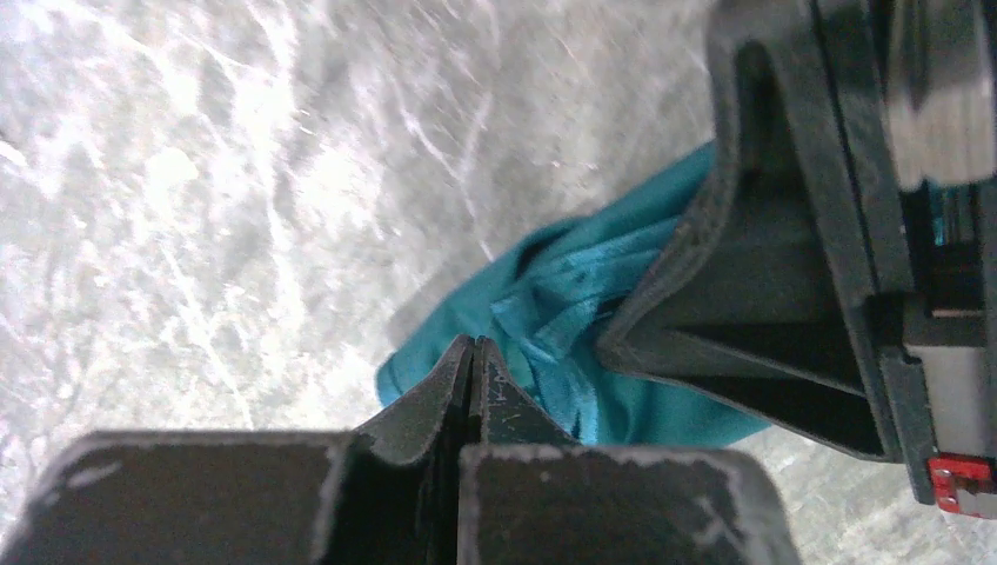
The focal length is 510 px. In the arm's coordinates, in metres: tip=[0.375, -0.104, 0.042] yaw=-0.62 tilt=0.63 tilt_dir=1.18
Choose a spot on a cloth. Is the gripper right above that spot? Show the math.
Cloth: pixel (537, 300)
Going straight down, the gripper lands at: (484, 329)
Offset right in the picture ≈ 0.016 m
Offset up in the picture ≈ 0.010 m
Picture right, in the arm's axes = (cos(yaw), sin(yaw)) = (cos(-0.62), sin(-0.62)) = (0.814, -0.581)
Picture up, in the arm's axes = (-sin(yaw), cos(yaw)) = (0.581, 0.814)
Move = offset right * picture right + offset up * picture up = 0.016 * (0.814, -0.581) + 0.010 * (0.581, 0.814) = (0.019, -0.001) m
New position = tip + move = (0.375, -0.104) + (0.019, -0.001) = (0.394, -0.105) m
Distance to move = sqrt(0.019^2 + (-0.001)^2) = 0.019 m
Lined up (within 0.02 m)? 0.019 < 0.02, so yes
